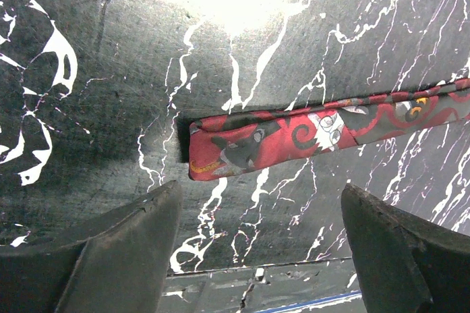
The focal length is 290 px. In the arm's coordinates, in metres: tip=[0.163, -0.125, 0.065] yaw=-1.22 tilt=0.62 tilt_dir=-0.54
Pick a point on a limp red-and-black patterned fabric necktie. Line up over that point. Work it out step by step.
Limp red-and-black patterned fabric necktie: at (247, 141)
Where the gripper would land: (233, 159)
Gap right in the picture ≈ 0.010 m
Gap up in the picture ≈ 0.009 m
Picture right, in the arm's axes = (cos(yaw), sin(yaw)) = (cos(-1.22), sin(-1.22)) = (0.344, -0.939)
Picture up, in the arm's axes = (-sin(yaw), cos(yaw)) = (0.939, 0.344)
Move = gap right × picture right + gap up × picture up = 0.010 × (0.344, -0.939) + 0.009 × (0.939, 0.344) = (0.012, -0.006) m
New position = tip + move = (0.163, -0.125) + (0.012, -0.006) = (0.175, -0.131) m
Distance to move = √(0.012² + (-0.006)²) = 0.013 m
Lined up already (within 0.02 m)? 0.013 < 0.02, so yes
